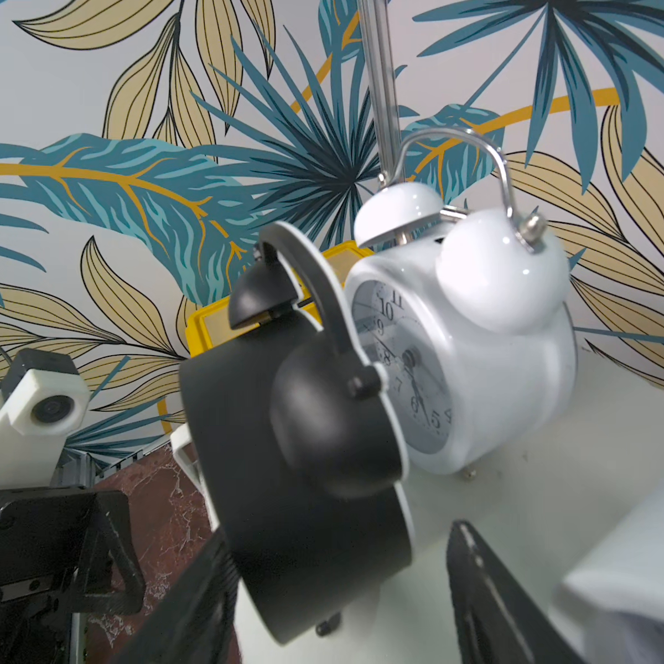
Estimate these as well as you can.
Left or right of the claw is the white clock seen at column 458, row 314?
right

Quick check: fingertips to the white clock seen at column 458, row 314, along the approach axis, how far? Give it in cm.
3

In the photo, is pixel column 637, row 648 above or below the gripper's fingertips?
below

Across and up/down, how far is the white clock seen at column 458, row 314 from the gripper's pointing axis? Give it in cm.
right by 3, then up by 4

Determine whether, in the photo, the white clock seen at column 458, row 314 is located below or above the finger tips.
above

